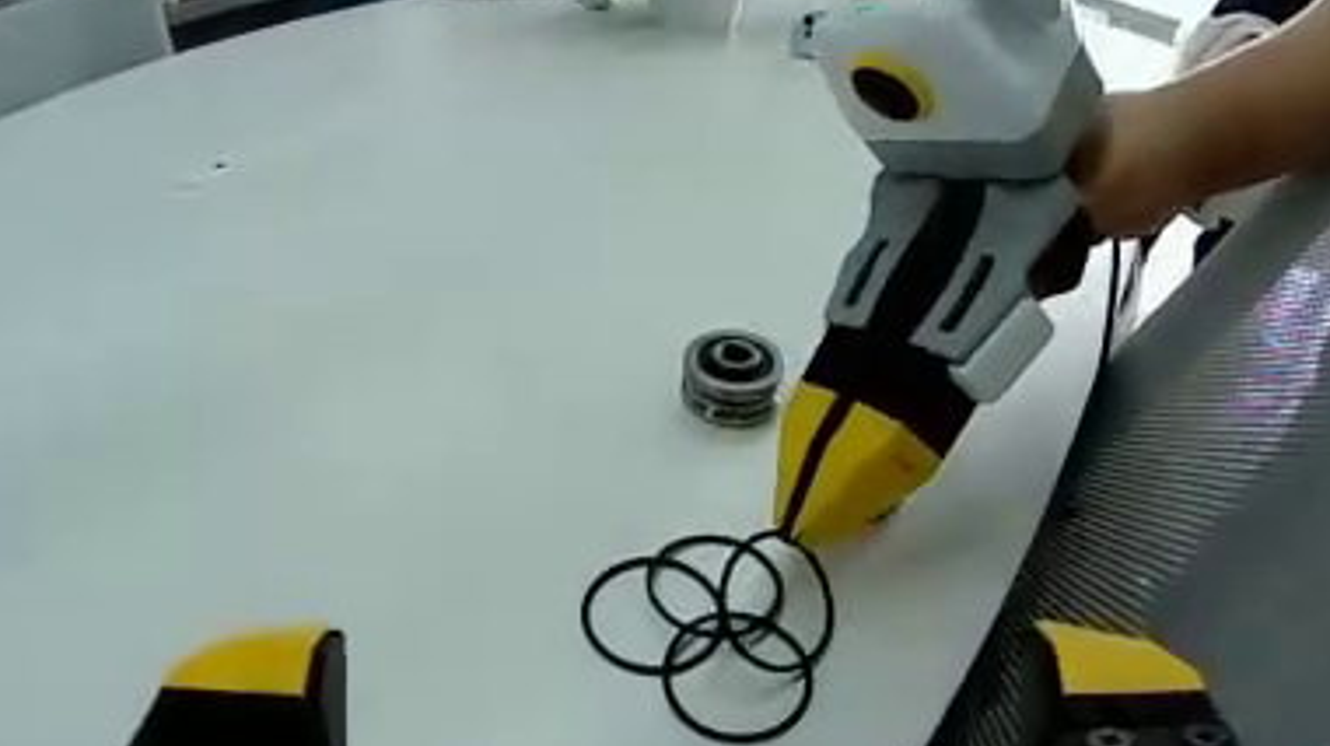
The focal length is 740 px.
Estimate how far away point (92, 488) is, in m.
0.217
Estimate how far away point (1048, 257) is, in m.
0.198
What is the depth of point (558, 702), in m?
0.185
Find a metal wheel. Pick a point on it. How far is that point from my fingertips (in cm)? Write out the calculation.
Where the fingertips would meet: at (728, 650), depth ≈ 11.6 cm
Metal wheel: at (736, 376), depth ≈ 29.0 cm
Forward = object depth − fingertip depth = 29.0 − 11.6 = 17.4 cm
Right of the fingertips ≈ 0.8 cm
Down from the fingertips ≈ -3.0 cm
Total distance = √(forward² + right² + down²) = √(17.4² + 0.8² + (-3.0)²) = 17.7 cm
